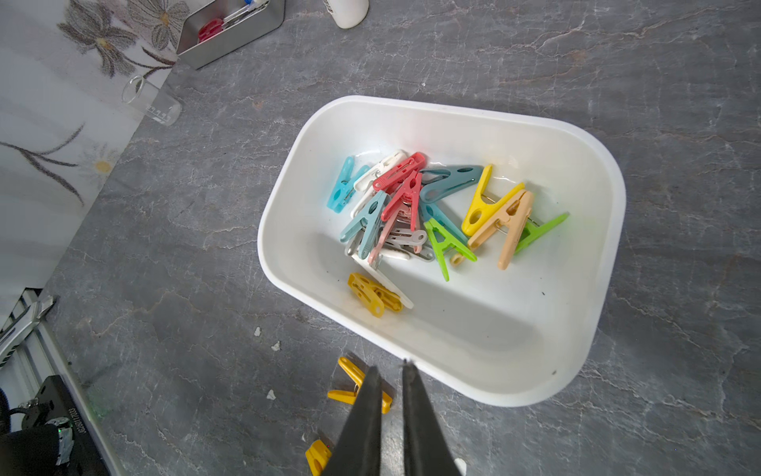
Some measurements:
Query: If the gripper needs to reach the yellow clothespin @ 339,395, does it go left or right from the camera's viewpoint?
Result: left
Query: If you read the image row by row starting at the bottom edge, which of the green clothespin @ 434,227 or the yellow clothespin @ 339,395 comes up first?
Result: the yellow clothespin
